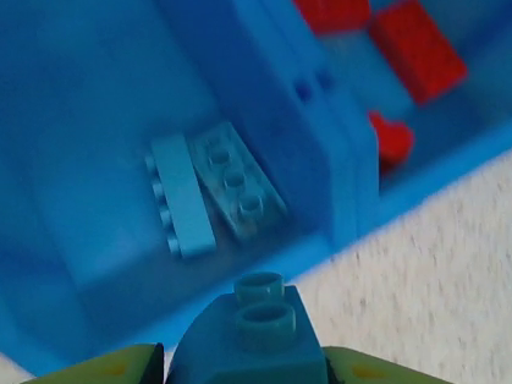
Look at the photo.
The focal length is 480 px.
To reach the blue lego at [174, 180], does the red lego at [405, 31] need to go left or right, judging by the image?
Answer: Left.
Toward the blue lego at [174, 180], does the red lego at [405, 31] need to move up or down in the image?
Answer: Down.
